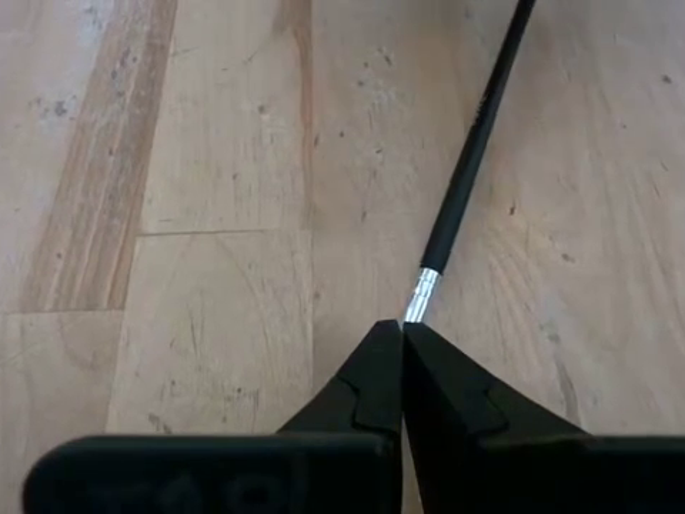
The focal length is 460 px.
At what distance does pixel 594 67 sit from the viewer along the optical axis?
0.499 feet

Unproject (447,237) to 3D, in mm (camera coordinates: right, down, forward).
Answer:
(29, -5, 126)

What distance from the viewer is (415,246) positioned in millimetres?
126

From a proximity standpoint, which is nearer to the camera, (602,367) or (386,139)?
(602,367)

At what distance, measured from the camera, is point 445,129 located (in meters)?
0.14

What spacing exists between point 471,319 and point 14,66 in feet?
0.54

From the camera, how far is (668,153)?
0.14m

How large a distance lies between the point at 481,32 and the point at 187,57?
0.10 m

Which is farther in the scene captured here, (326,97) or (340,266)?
(326,97)

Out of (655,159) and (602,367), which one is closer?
(602,367)

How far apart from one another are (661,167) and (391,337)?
104 mm

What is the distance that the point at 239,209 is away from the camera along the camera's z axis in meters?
0.13

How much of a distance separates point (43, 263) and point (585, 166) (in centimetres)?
15.6

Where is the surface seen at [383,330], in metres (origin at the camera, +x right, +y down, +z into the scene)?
(0.009, 0.016, 0.099)

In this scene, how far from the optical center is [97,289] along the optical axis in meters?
0.12

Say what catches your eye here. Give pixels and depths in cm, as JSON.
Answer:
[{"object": "brush", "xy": [471, 157], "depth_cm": 13.6}]

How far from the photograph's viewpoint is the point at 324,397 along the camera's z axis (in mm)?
68

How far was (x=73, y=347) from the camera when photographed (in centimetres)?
11.5
